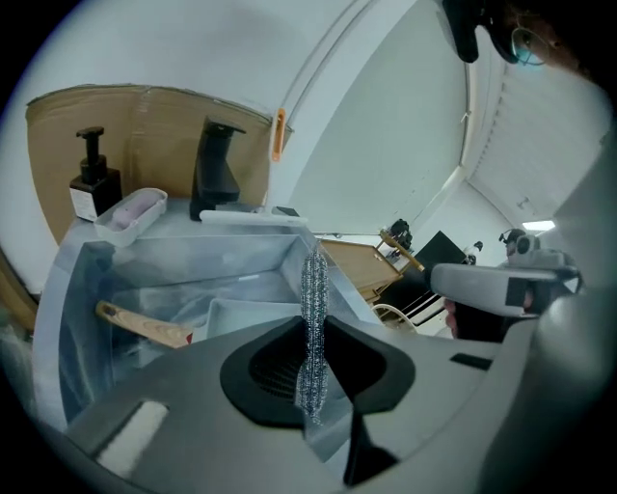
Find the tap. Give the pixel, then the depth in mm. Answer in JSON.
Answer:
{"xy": [213, 169], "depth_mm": 140}

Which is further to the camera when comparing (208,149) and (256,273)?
(256,273)

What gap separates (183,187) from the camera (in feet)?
0.760

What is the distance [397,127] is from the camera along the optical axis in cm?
67.1

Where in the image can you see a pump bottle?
(94, 182)

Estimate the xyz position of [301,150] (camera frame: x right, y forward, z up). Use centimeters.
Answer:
(-2.2, 33.5, 24.5)

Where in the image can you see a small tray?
[129, 210]

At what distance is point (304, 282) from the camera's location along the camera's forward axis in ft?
0.351

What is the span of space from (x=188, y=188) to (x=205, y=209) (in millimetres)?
100

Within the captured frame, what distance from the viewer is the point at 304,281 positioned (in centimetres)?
10.7

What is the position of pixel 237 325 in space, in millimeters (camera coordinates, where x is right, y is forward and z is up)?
(-139, 242, -155)

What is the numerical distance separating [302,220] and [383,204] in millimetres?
1317

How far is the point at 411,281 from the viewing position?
47.18 inches

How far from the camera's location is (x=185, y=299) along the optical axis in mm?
225

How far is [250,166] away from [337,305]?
348 mm

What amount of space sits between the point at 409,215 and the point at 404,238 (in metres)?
0.450

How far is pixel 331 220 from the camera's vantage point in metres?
1.096

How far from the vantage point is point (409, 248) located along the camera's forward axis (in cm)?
289.4

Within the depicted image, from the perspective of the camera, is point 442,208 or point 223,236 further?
point 442,208

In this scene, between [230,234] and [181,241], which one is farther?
[230,234]
